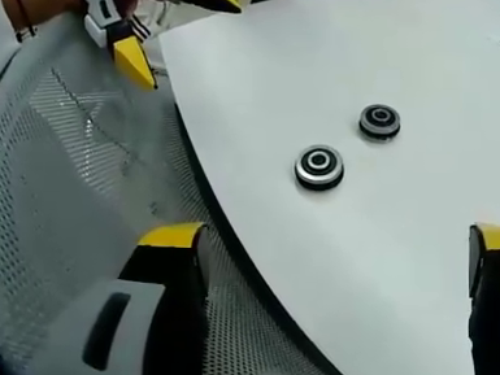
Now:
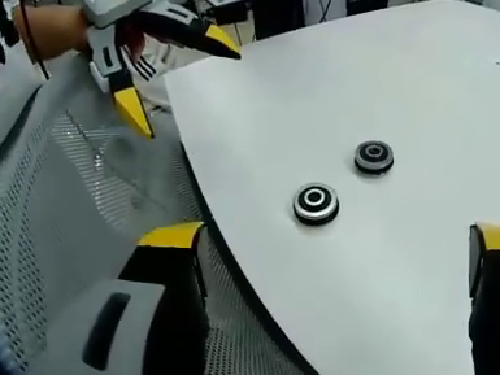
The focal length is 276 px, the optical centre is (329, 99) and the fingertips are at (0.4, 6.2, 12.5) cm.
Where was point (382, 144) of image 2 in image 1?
[389, 109]
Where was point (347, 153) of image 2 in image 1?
[352, 116]
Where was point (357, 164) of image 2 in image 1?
[363, 127]
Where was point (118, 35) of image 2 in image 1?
out of view
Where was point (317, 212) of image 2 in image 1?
[321, 176]
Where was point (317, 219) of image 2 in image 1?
[321, 184]
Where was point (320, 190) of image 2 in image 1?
[324, 152]
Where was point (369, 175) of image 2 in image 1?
[375, 140]
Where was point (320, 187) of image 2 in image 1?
[324, 149]
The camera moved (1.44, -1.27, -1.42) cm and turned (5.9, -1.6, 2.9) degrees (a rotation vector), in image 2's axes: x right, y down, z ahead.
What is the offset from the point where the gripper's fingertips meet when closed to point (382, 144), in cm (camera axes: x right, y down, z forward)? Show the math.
In image 1: (389, 109)
Lens distortion: small
Without the rotation = (389, 109) rotated by (-5.9, 1.6, -2.9) degrees = (399, 135)
Disparity in x = 399 - 382 = 17 px
Pixels from centre = 399 - 329 = 70 px
Depth = (focal length * move right - pixels from centre * move ahead) / disparity = (276 * 1.44 - 70 * (-1.42)) / 17 = (397.44 - (-99.4)) / 17 = 496.84 / 17 = 29.2 cm
Right of the camera ≈ 5.7 cm
Down from the camera ≈ 4.9 cm
Offset = (right, down, depth) - fingertips = (5.7, 4.9, 29.2) - (0.4, 6.2, 12.5) = (5.3, -1.3, 16.7) cm
Would the fingertips close on that exact spot? no
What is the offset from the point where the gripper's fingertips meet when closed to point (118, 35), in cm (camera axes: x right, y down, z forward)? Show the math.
In image 1: out of view, so can't triangulate
Depth ≈ 21.4 cm
Right of the camera ≈ -21.4 cm
Down from the camera ≈ -6.5 cm
Offset = (right, down, depth) - fingertips = (-21.4, -6.5, 21.4) - (0.4, 6.2, 12.5) = (-21.8, -12.7, 8.9) cm
Would the fingertips close on that exact spot? no
